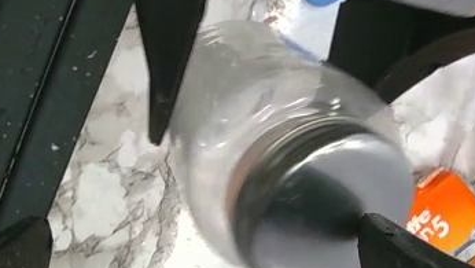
So is the silver metal lid at (323, 202) left of the fingers, or right of them?
Right.

Checking: how far is the silver metal lid at (323, 202) from my camera right now?
~14.4 cm.

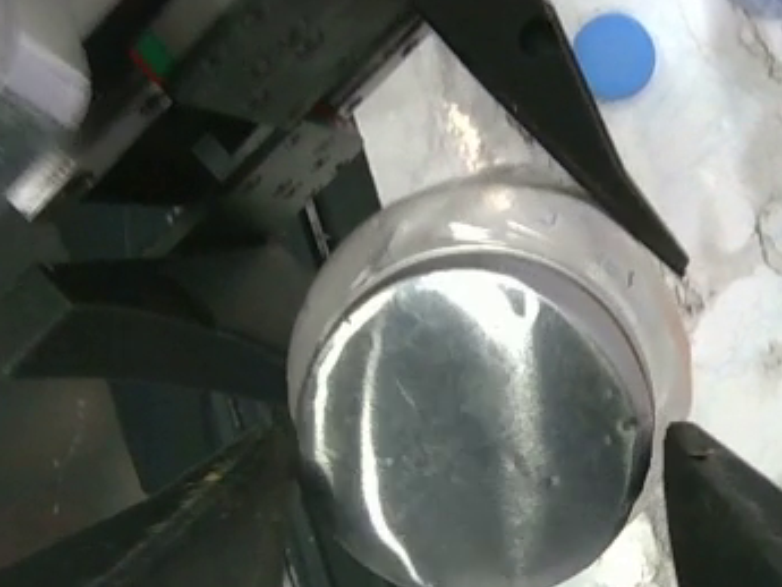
So is the blue cap at (615, 53) left of the fingers, or right of them?
Right.

Checking: how far is the blue cap at (615, 53) from my camera right now?
~34.8 cm.

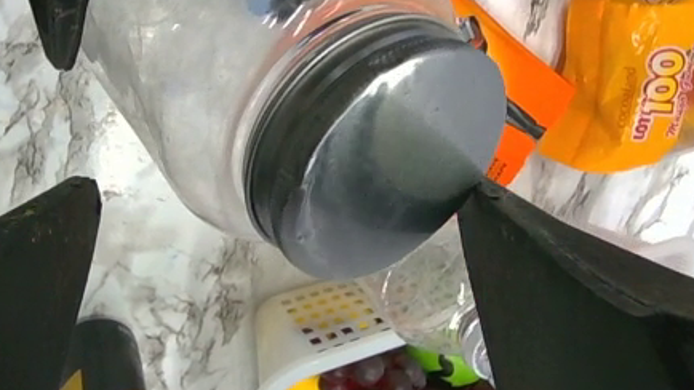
So is the metal lid at (384, 141) left of the fingers, or right of them?
Right.

Checking: how far is the metal lid at (384, 141) from my camera right now?
~10.7 cm.

